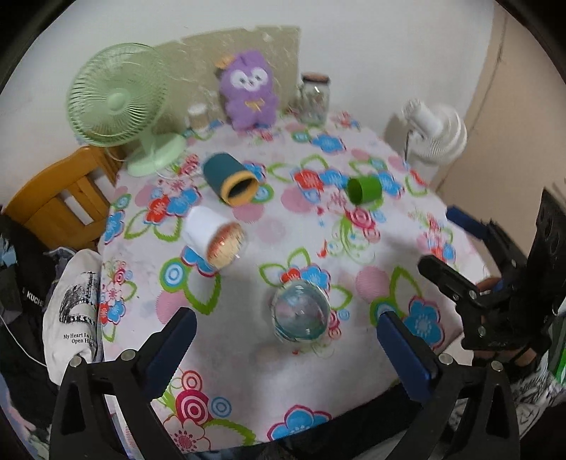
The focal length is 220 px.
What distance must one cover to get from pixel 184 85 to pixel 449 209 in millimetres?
633

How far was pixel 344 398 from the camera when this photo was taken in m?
0.216

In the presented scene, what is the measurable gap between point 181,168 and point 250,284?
32.4 cm

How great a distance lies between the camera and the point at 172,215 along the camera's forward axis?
357 mm

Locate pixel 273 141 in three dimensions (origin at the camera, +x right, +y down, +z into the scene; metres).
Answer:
(-0.026, -0.253, 0.477)

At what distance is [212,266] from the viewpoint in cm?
30.7

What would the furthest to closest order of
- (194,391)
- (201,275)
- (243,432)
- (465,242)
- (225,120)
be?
(225,120)
(465,242)
(201,275)
(194,391)
(243,432)

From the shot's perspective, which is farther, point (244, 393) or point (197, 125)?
point (197, 125)

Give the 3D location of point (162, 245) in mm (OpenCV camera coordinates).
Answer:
(-204, -3, 324)

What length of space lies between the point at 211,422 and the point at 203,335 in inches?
4.76

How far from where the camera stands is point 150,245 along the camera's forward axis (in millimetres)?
324

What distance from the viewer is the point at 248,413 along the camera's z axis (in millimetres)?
205

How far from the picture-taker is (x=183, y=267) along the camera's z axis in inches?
12.03

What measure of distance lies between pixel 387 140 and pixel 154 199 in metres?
0.972

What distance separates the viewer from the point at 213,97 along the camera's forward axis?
0.477 metres

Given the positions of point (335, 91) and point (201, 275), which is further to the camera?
point (335, 91)

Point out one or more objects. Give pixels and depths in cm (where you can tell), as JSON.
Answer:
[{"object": "flowered tablecloth", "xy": [290, 226], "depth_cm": 34.6}, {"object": "pale green translucent plastic cup", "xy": [301, 314]}]

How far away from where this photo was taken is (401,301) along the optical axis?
0.282 m
